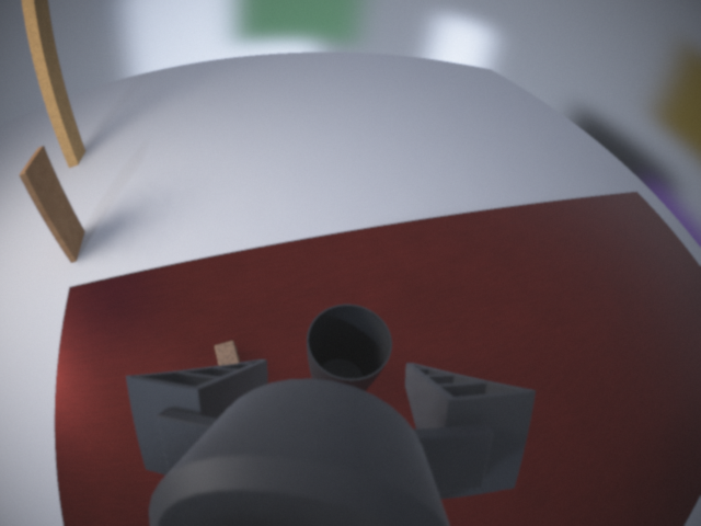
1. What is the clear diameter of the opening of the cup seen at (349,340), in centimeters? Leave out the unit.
6
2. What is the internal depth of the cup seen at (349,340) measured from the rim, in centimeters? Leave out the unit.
9
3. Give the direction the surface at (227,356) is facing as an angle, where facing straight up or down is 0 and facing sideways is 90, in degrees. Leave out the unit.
0
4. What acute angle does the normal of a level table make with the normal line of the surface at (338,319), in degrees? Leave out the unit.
88
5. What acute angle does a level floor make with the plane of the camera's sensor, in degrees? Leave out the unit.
41
